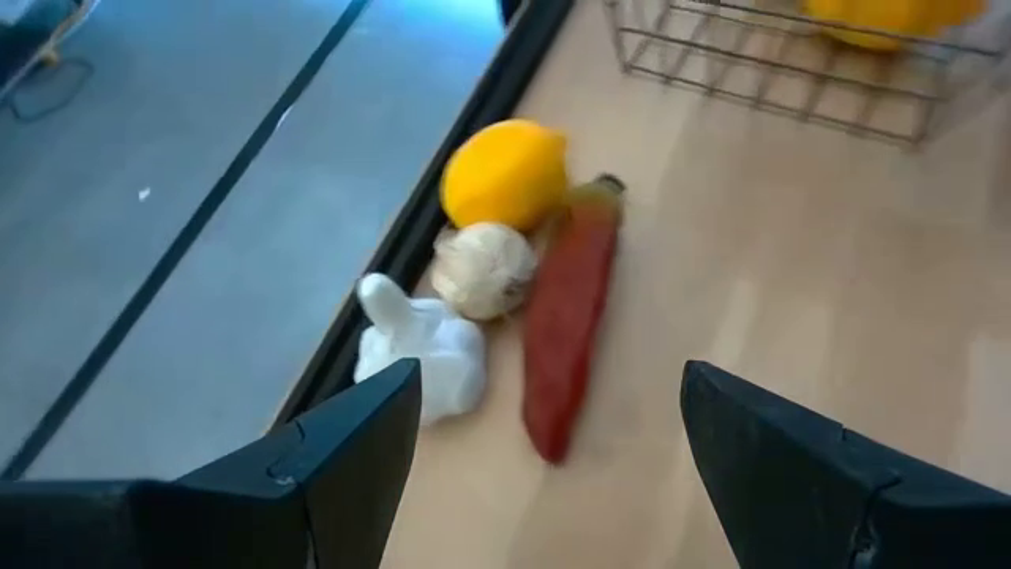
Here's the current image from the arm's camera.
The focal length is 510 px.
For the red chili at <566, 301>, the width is 32 millimeters.
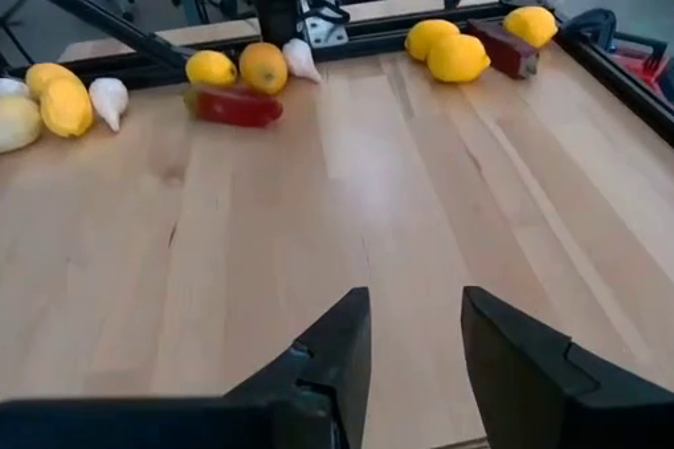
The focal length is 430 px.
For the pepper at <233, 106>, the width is 43 millimeters.
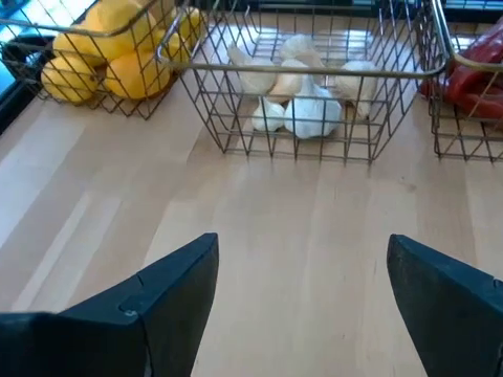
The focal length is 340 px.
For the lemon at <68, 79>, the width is 63 millimeters.
